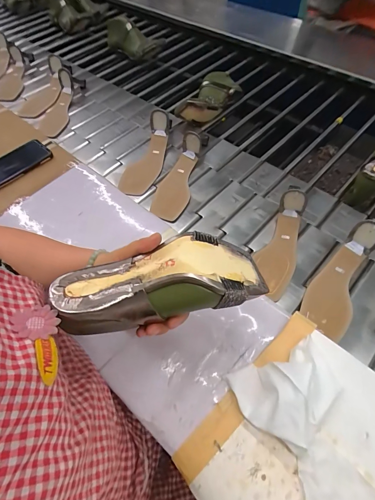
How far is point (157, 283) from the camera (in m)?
0.288
